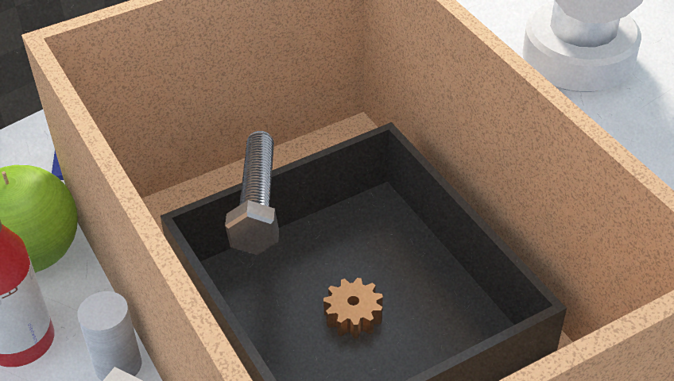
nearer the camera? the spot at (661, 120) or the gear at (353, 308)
The gear at (353, 308)

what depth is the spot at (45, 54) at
Roughly 642mm

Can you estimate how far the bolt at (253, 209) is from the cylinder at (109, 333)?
Roughly 118mm

